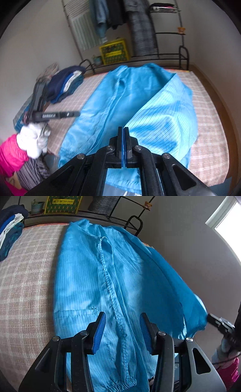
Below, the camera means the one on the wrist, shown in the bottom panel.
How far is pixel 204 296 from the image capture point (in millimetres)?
759

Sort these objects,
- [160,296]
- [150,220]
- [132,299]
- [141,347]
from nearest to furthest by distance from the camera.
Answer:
1. [141,347]
2. [132,299]
3. [160,296]
4. [150,220]

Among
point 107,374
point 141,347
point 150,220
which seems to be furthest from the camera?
point 150,220

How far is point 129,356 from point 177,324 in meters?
0.205

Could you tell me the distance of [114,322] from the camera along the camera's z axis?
215 mm

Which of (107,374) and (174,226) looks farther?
(174,226)

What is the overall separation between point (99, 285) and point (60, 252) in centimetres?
16.2

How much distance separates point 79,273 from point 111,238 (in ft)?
0.921

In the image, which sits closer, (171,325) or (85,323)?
(85,323)

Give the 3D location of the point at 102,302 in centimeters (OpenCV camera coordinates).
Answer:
(-4.2, 1.9, 22.5)

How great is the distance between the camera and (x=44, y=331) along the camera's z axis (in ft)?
0.465

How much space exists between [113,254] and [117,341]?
0.287 meters

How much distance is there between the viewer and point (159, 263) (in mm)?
404

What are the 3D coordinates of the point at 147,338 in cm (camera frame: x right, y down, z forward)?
(2.5, 4.2, 8.2)

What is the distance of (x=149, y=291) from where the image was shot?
33.2 centimetres

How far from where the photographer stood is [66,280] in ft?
0.654

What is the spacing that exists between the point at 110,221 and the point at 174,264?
0.906 m

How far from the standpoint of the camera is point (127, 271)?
33.0 centimetres

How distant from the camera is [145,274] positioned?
380 millimetres

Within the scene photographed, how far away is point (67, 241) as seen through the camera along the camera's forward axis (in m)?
0.259

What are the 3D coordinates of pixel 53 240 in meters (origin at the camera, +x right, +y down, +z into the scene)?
(-0.257, -0.201, 0.257)

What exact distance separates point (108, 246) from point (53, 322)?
30.2 cm

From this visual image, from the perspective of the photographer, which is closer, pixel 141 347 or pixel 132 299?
pixel 141 347
